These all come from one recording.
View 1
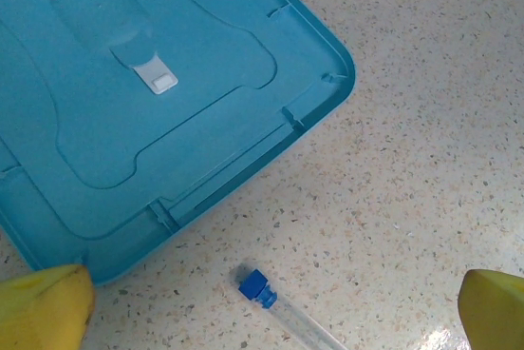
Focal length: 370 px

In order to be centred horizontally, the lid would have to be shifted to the right.
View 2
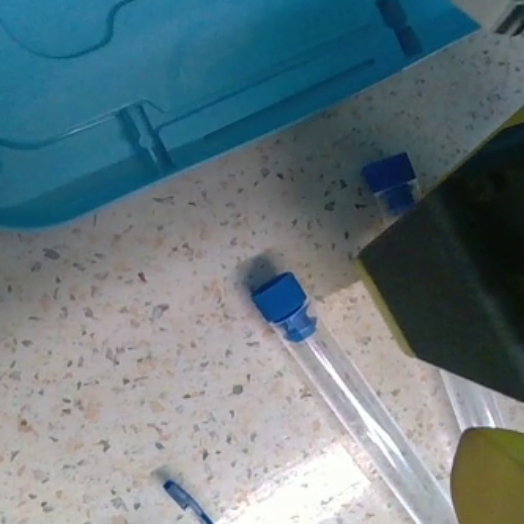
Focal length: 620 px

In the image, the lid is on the left.
